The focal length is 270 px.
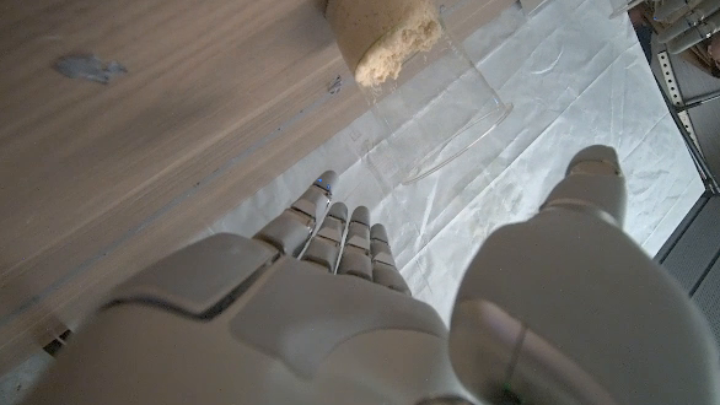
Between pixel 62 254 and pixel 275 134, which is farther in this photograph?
pixel 275 134

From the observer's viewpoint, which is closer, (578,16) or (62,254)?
(62,254)

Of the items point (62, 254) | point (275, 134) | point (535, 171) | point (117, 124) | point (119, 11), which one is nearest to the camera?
point (119, 11)

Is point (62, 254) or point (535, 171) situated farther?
point (535, 171)

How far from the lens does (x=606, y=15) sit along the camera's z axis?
790 millimetres

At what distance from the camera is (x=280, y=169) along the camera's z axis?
21.71 inches

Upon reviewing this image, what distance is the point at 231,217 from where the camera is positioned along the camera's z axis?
0.565 metres

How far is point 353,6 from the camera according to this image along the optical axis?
0.554ft

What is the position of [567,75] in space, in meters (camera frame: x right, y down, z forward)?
(0.591, -0.335, 0.750)

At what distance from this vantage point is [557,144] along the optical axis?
2.399 feet

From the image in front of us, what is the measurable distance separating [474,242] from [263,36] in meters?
0.634

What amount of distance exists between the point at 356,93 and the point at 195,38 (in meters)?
0.316

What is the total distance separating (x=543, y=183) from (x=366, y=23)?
74.3 cm

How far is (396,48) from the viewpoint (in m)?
0.178

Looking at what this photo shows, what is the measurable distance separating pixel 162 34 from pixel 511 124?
0.767 meters

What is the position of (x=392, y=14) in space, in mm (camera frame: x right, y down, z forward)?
(20, -102, 162)

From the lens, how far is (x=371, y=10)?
0.539 ft

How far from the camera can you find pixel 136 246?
359 mm

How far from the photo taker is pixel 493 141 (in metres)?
0.691

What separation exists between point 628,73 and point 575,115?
0.256 m

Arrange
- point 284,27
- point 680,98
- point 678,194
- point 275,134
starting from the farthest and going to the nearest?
point 680,98 → point 678,194 → point 275,134 → point 284,27

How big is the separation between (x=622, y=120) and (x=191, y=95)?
3.610ft

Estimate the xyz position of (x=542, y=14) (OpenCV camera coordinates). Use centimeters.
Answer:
(51.1, -48.7, 74.4)
